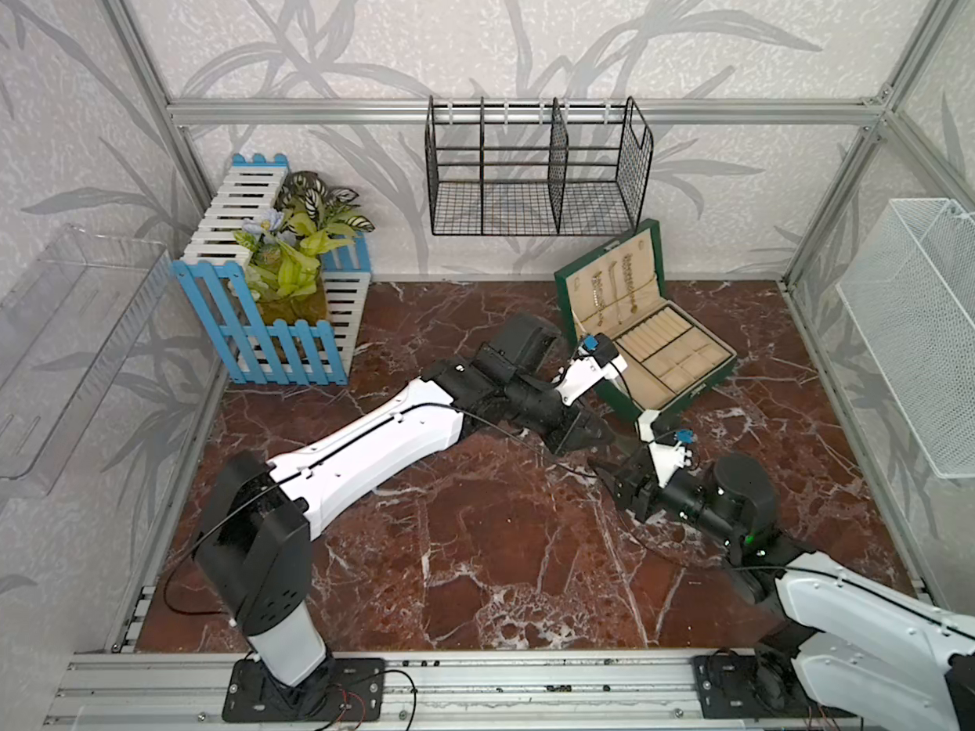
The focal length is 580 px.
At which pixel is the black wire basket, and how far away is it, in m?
(496, 168), 1.065 m
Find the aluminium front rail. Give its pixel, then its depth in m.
(136, 692), 0.763 m
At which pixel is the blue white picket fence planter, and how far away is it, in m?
(213, 275), 0.867 m
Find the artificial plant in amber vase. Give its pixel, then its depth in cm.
(287, 248), 90.4 cm
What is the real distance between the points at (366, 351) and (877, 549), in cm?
90.9
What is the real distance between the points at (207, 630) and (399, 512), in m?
0.30
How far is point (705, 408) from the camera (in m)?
1.03
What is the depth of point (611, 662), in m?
0.78
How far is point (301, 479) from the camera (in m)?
0.47
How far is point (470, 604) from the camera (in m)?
0.82
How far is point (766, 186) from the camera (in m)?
1.11
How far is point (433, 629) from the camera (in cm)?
79.9
